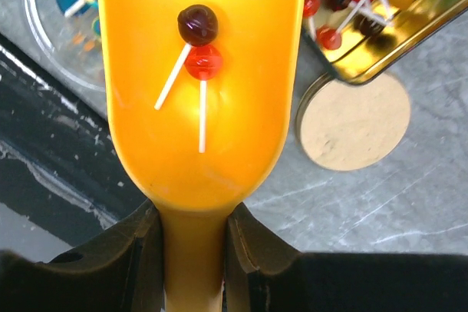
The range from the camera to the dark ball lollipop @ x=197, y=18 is 10.0cm.
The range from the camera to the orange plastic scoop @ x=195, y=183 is 10.9cm.
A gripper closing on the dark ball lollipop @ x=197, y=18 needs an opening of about 1.2cm.
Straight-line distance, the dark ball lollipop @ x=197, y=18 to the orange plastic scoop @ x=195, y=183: 5.1cm.
